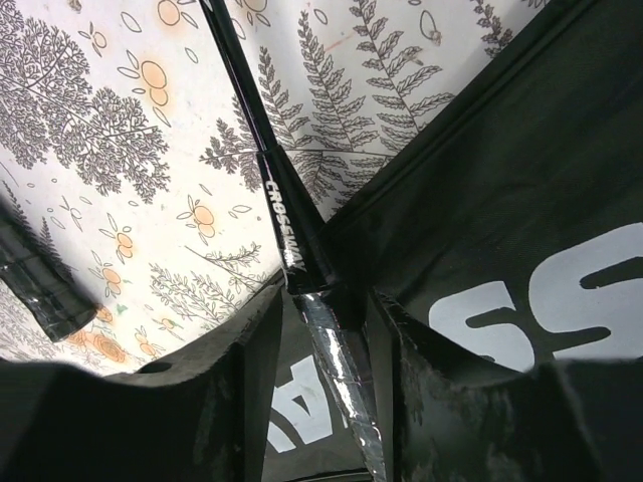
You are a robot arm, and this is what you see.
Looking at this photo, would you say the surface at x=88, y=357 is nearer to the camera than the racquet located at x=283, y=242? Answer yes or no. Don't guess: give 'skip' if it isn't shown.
No.

